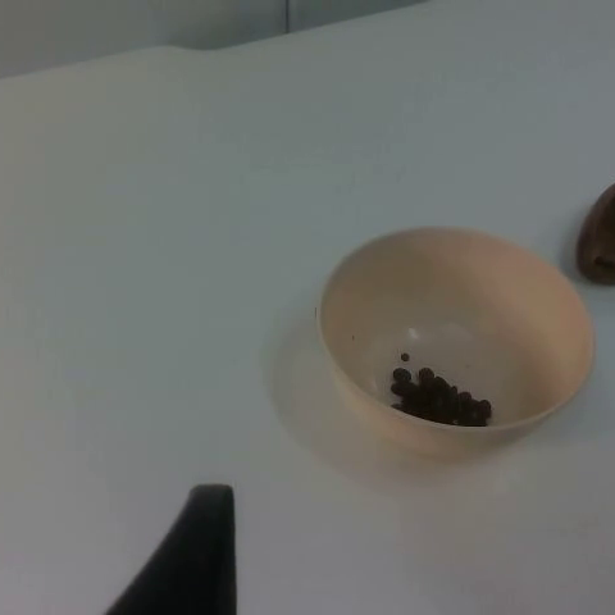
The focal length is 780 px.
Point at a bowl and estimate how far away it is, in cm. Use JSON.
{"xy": [482, 313], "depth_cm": 49.5}
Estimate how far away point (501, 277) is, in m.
0.471
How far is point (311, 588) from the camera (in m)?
0.403
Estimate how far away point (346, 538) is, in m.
0.420
